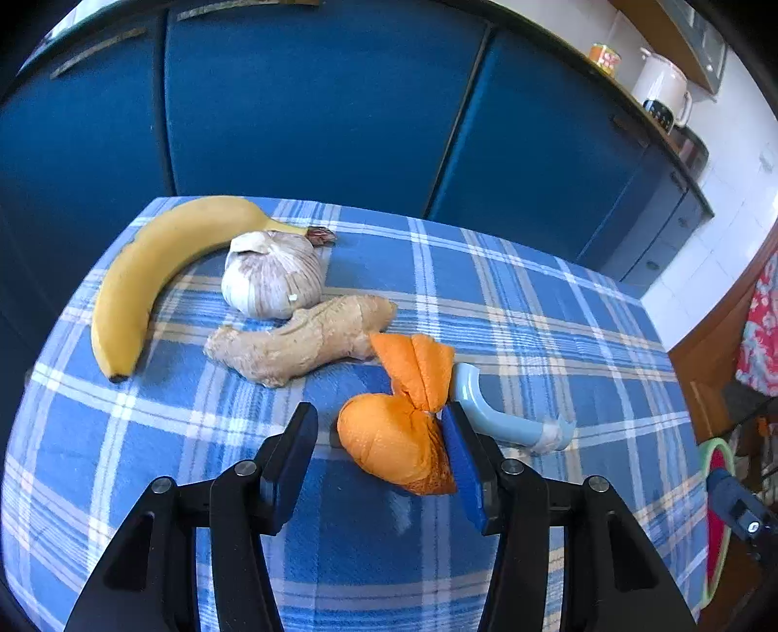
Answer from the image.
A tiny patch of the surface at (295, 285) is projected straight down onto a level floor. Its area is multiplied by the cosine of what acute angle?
Approx. 48°
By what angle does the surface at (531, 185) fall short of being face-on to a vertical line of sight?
Approx. 90°
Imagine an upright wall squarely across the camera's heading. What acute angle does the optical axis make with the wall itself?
Approx. 40°
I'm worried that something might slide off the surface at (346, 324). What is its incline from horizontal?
Approx. 27°
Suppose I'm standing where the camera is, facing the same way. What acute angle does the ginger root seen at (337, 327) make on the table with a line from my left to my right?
Approx. 24°
